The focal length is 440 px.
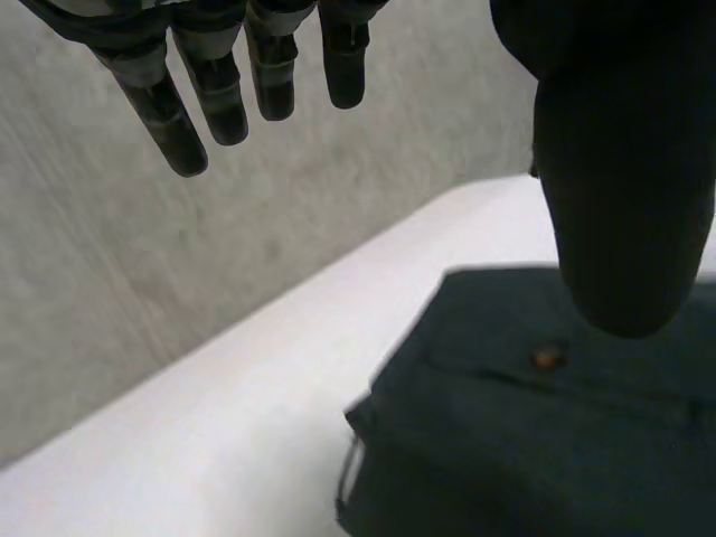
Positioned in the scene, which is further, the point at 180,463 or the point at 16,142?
the point at 16,142

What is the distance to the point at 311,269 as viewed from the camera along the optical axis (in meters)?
0.729

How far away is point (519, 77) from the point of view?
1.031 meters

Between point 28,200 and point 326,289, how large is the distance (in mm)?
376

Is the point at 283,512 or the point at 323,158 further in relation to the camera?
the point at 323,158

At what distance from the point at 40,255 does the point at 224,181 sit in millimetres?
245

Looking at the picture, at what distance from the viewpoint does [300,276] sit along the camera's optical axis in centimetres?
71.7

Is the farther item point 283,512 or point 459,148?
point 459,148

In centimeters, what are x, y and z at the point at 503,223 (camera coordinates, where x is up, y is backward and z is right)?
(6.6, -59.1, 19.5)

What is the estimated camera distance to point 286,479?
0.300 metres

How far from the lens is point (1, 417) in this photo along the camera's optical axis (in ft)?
1.641

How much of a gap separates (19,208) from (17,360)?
177mm

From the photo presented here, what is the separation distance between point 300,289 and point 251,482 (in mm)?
395

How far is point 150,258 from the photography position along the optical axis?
0.585 meters

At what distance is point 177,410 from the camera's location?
46.4cm

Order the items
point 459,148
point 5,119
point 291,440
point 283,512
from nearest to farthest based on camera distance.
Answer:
point 283,512, point 291,440, point 5,119, point 459,148

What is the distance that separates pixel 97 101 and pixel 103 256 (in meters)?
0.194

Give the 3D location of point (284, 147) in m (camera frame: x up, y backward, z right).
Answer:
(0.197, -0.691, -0.117)

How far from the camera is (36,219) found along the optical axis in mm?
510

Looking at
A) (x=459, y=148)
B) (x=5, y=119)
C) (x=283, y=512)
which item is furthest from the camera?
(x=459, y=148)

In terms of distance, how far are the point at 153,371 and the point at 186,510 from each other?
0.325 metres

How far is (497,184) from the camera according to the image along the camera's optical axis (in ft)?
2.626

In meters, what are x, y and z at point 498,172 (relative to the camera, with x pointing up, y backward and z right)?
(0.228, -1.003, 0.319)
